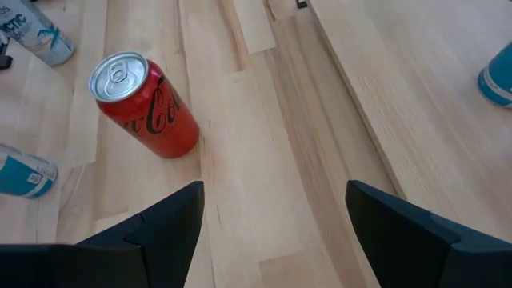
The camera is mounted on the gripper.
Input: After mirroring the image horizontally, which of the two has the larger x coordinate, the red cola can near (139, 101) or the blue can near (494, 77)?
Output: The red cola can.
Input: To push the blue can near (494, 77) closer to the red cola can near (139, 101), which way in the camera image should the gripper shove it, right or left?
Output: Left.
